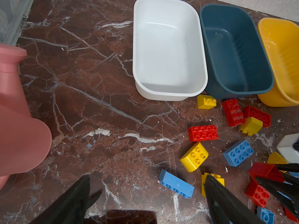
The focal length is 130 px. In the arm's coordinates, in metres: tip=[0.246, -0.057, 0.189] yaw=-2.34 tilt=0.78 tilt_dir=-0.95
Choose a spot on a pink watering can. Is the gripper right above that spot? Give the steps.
Pink watering can: pixel (3, 126)
Where the gripper would land: (130, 164)
Error right in the image ~ -0.165 m
Error up in the image ~ 0.053 m
Image right, in the arm's axes = (cos(yaw), sin(yaw)) = (cos(-2.34), sin(-2.34)) = (-0.696, -0.718)
Image up, in the arm's axes = (-sin(yaw), cos(yaw)) = (0.718, -0.696)
Move = error right * image right + error up * image up = -0.165 * (-0.696, -0.718) + 0.053 * (0.718, -0.696) = (0.153, 0.082) m
New position = tip + move = (0.246, -0.057) + (0.153, 0.082) = (0.399, 0.025) m
Length of the move = sqrt(0.153**2 + 0.082**2) = 0.174 m
Lined up (within 0.02 m)? 0.174 >= 0.02, so no
